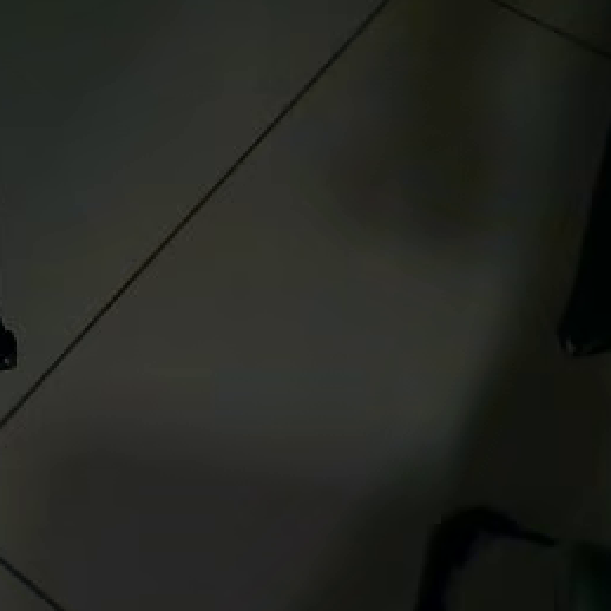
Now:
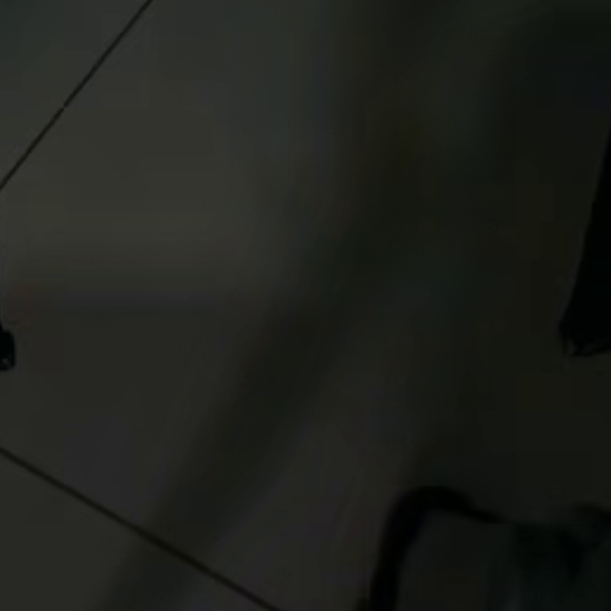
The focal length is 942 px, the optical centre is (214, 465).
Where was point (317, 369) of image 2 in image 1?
[420, 572]
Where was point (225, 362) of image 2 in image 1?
[320, 550]
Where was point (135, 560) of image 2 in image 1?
out of view
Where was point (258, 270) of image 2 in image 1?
[366, 449]
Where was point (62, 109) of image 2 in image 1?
[173, 238]
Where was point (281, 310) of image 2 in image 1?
[388, 499]
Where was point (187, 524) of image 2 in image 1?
out of view
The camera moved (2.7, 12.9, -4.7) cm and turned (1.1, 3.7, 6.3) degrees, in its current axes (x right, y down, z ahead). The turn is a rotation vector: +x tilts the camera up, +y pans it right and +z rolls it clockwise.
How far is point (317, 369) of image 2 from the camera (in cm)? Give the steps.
In image 1: (420, 572)
Lens distortion: small
With the camera's turn undone = (420, 572) rotated by (-1.1, -3.7, -6.3) degrees = (369, 569)
Shift in y = 569 − 369 = 200 px
Pixels from centre = 569 − 465 = 104 px
Depth = (focal length × move down − pixels from centre × move ahead) / shift = (942 × 12.9 − 104 × (-4.7)) / 200 = (12151.8 − (-488.8)) / 200 = 12640.6 / 200 = 63.2 cm
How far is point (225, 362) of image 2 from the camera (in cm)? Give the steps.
In image 1: (320, 550)
Lens distortion: small
With the camera's turn undone = (320, 550) rotated by (-1.1, -3.7, -6.3) degrees = (269, 559)
Shift in y = 559 − 362 = 197 px
Pixels from centre = 559 − 465 = 94 px
Depth = (focal length × move down − pixels from centre × move ahead) / shift = (942 × 12.9 − 94 × (-4.7)) / 197 = (12151.8 − (-441.8)) / 197 = 12593.6 / 197 = 63.9 cm
